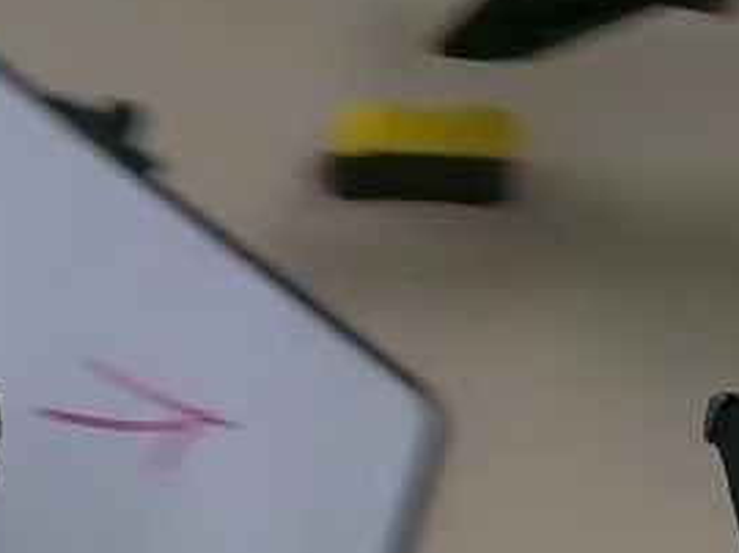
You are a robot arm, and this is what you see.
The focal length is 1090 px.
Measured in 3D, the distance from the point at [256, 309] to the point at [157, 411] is 4.8 centimetres.
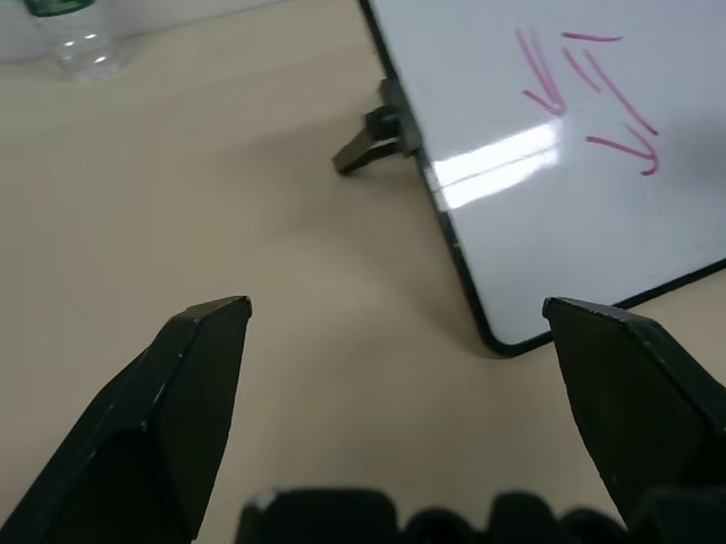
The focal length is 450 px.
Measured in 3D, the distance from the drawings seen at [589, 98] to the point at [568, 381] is 16.4 centimetres.
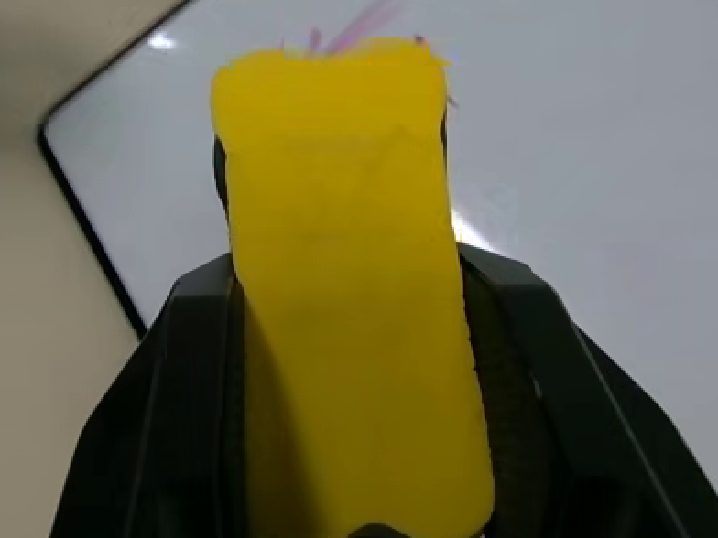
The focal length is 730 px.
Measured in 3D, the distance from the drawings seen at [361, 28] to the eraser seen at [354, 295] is 17.9 centimetres.
